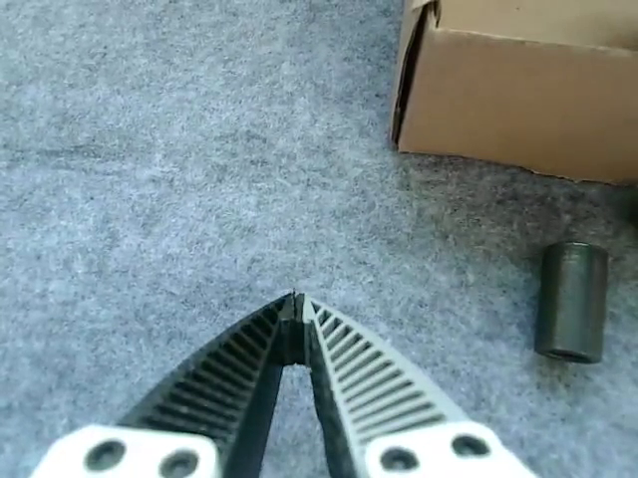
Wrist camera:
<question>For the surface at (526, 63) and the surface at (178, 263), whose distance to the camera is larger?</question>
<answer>Farther: the surface at (178, 263)</answer>
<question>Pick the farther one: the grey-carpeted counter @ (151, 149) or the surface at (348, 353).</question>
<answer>That's the grey-carpeted counter @ (151, 149).</answer>
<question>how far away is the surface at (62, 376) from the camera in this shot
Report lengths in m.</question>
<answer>That's 0.141 metres.</answer>
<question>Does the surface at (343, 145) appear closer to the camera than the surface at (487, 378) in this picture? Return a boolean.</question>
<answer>false</answer>
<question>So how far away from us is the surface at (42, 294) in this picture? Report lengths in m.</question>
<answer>0.151 metres from the camera.</answer>
